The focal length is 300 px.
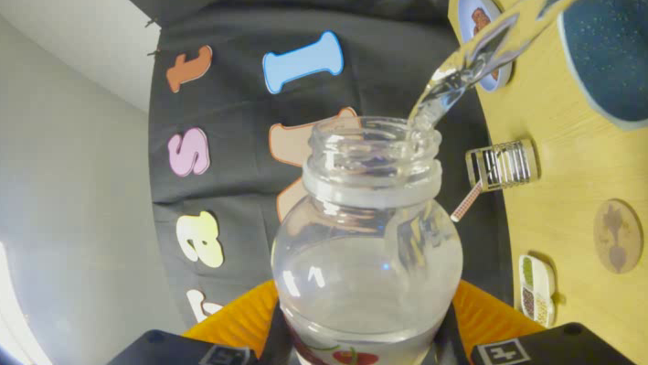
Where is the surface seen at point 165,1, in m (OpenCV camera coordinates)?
(-0.756, -0.881, 0.955)

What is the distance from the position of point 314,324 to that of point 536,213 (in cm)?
48.6

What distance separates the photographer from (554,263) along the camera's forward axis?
13.91 inches

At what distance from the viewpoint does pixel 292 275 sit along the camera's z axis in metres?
0.092

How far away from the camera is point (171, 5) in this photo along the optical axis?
3.246ft

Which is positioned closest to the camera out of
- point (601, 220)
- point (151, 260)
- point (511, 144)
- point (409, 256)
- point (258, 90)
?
point (409, 256)

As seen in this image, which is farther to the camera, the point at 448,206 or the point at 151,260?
the point at 151,260

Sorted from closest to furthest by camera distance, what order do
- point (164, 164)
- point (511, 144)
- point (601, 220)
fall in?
point (601, 220) < point (511, 144) < point (164, 164)

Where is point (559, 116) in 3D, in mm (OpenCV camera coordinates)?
(287, -88, 275)

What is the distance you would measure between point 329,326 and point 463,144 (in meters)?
0.737

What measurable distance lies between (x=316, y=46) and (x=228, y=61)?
1.216 ft

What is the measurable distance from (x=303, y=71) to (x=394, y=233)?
0.886 m

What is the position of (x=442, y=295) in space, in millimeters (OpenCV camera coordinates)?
(37, 44, 87)

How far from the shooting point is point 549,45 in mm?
238

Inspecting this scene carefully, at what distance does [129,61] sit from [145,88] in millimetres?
370

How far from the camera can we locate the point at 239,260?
0.978m

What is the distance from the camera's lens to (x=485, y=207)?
0.700 meters

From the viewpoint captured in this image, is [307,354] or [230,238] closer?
[307,354]

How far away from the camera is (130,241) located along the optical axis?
206.3 centimetres

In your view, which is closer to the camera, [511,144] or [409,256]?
[409,256]

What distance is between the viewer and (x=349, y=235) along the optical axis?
0.086m

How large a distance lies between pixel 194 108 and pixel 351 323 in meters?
1.158

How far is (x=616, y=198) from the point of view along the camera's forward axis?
18.7cm
